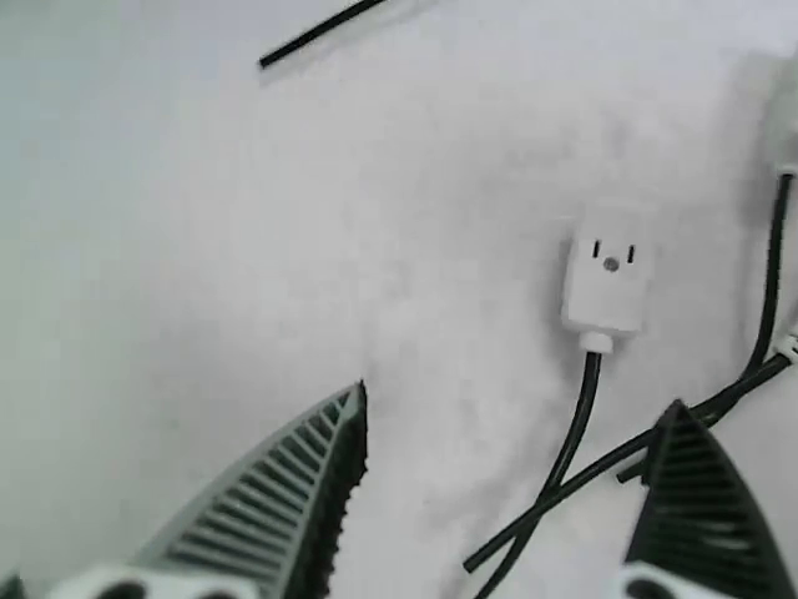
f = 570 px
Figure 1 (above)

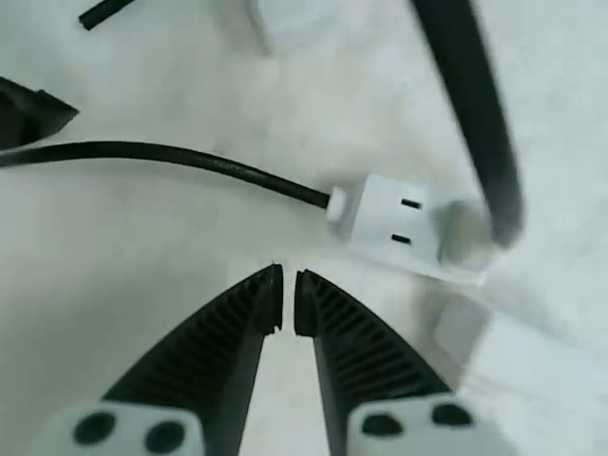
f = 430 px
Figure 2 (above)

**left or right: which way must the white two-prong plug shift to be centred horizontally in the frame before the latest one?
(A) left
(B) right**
A

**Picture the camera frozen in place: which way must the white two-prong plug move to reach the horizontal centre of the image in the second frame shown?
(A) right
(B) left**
B

